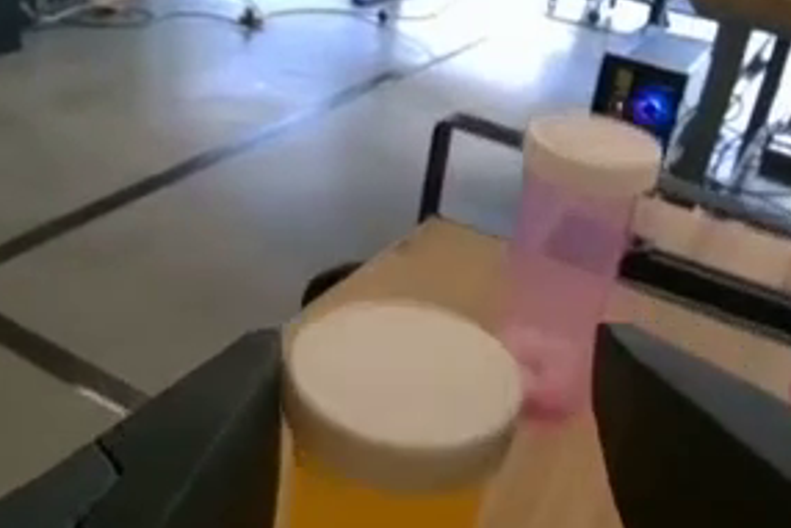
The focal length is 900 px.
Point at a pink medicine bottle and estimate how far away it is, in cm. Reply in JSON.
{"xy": [587, 156], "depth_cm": 16.9}
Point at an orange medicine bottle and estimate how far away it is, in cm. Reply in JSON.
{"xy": [405, 391], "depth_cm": 9.5}
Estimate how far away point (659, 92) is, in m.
2.282
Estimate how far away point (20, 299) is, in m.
1.837
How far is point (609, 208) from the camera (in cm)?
17.2
